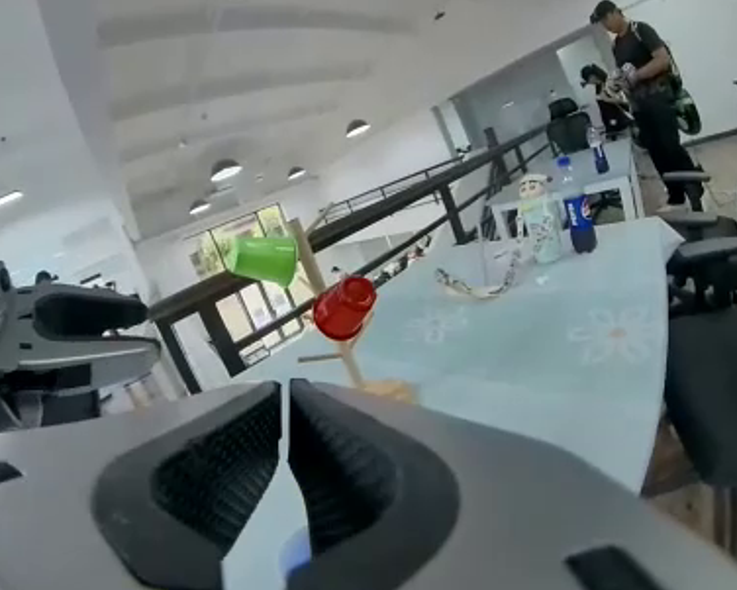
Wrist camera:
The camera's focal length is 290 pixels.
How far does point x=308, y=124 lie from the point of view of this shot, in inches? 256.8 inches
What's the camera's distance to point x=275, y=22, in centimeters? 279.4 centimeters
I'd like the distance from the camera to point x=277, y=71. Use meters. 3.952 meters
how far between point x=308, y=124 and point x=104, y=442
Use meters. 7.864 meters
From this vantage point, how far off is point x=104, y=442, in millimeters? 56 millimeters
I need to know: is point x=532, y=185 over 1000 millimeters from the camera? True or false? false
